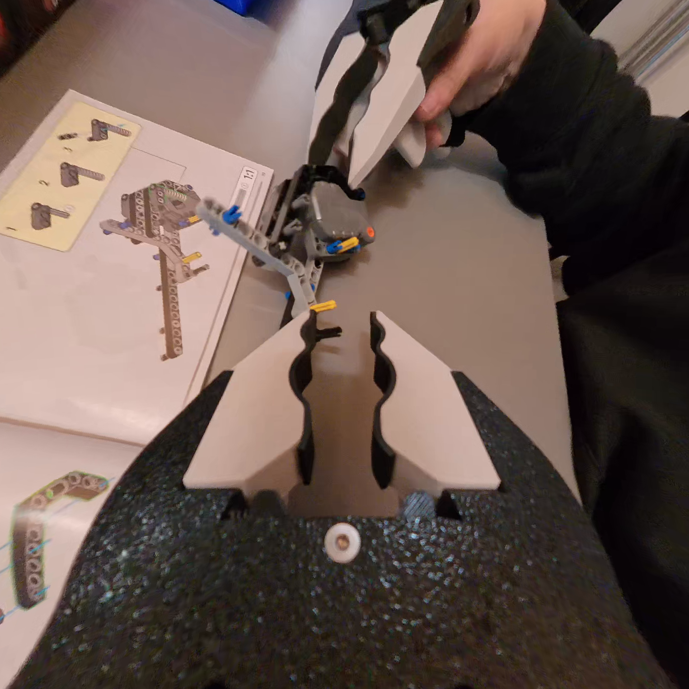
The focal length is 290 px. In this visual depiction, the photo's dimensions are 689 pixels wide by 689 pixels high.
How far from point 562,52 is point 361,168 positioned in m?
0.202

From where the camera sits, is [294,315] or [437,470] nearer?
[437,470]

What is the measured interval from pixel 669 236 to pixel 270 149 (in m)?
0.359

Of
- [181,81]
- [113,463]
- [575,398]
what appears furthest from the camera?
[575,398]

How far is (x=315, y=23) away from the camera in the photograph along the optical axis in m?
0.282

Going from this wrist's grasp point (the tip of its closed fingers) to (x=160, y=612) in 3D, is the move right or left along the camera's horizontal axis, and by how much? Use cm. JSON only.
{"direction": "left", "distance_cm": 2.7}

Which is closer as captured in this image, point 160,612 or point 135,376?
point 160,612

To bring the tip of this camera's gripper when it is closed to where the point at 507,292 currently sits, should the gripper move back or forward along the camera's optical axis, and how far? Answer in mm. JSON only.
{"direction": "forward", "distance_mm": 107}

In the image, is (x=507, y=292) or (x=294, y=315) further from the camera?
(x=507, y=292)

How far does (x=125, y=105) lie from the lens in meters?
0.190

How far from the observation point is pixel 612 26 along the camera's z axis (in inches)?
100.62

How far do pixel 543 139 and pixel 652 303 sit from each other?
16.6cm

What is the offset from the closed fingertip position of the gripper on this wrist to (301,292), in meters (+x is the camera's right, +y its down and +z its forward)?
(-0.023, -0.014, 0.007)

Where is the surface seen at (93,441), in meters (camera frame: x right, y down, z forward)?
(-0.108, 0.042, 0.125)

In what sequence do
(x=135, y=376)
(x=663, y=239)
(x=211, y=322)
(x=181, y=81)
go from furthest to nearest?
1. (x=663, y=239)
2. (x=181, y=81)
3. (x=211, y=322)
4. (x=135, y=376)

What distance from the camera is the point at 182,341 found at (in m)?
0.159

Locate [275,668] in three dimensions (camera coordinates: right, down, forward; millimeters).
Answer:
(-9, 42, 38)

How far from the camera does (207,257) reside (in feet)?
0.583

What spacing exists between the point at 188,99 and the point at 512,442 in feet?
0.941

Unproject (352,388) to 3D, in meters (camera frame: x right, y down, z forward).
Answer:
(0.005, 0.028, 0.185)

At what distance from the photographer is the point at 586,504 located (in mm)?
213

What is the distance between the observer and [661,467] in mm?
189

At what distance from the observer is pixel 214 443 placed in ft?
0.234

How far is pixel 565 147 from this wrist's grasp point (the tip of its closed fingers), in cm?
27.2

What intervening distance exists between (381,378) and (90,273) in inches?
6.43

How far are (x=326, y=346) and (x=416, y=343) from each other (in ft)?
0.288

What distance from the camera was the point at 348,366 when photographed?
0.188m
